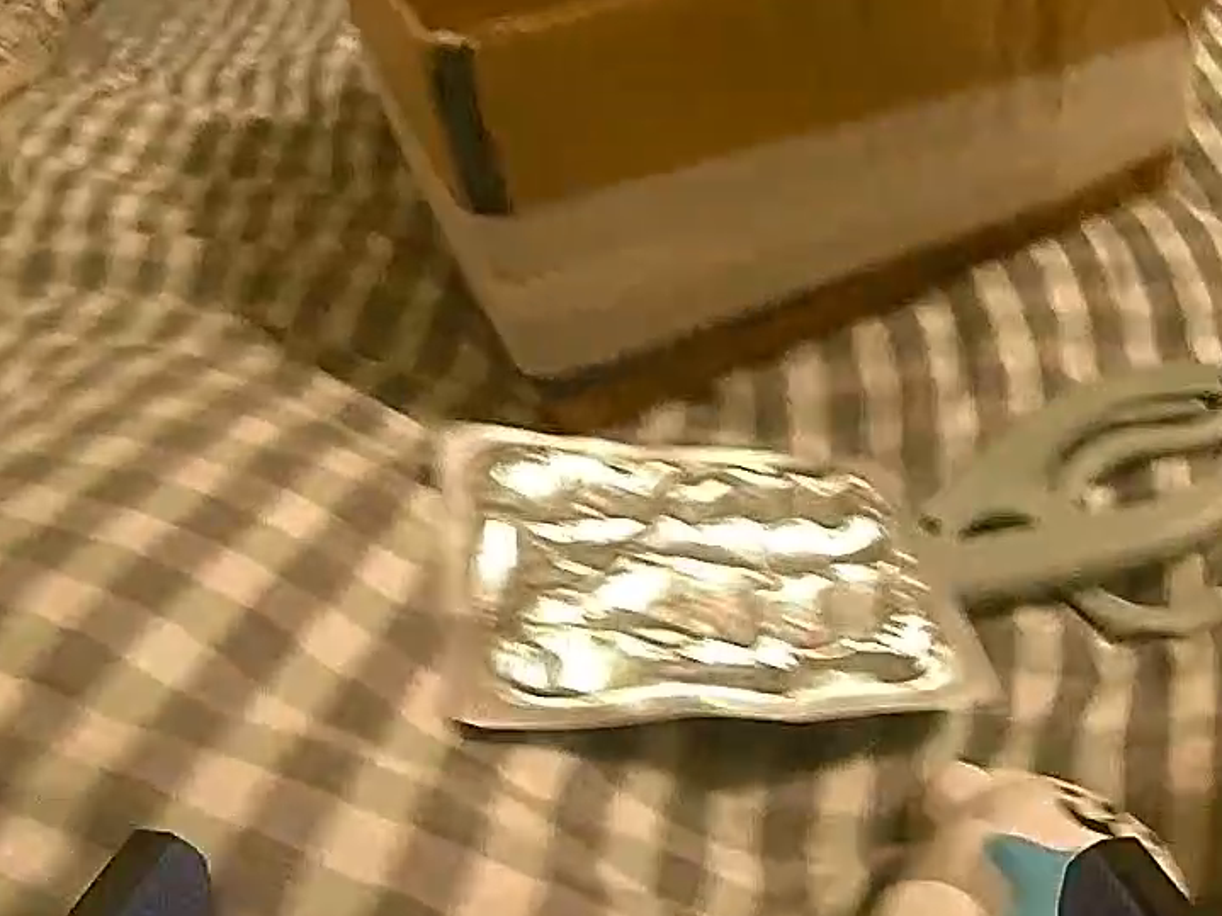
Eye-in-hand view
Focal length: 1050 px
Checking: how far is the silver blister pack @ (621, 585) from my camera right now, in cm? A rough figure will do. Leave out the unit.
18
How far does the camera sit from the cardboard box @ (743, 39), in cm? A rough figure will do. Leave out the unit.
19
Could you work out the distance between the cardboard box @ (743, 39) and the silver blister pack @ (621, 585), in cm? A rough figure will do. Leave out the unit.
11
